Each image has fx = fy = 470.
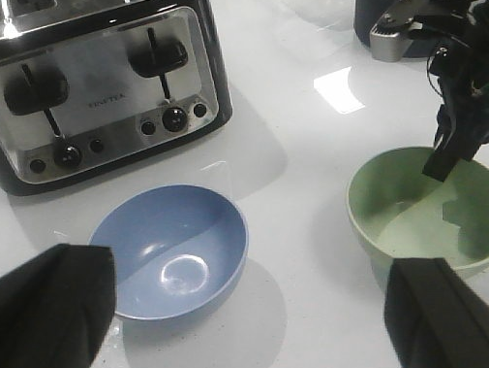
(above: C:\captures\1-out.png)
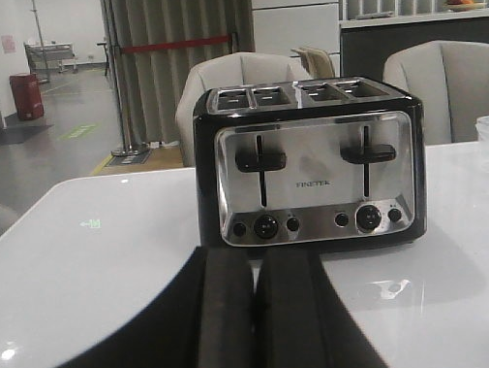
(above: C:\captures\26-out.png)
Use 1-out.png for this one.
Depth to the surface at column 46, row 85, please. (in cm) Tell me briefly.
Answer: Estimated at 43.6cm.
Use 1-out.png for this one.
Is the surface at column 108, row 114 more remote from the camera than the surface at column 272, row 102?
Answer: No.
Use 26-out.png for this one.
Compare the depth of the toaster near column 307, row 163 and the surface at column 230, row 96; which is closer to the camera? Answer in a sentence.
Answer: The nearer one is the toaster near column 307, row 163.
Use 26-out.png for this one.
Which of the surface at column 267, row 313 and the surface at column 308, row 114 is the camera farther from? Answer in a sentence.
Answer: The surface at column 308, row 114 is more distant.
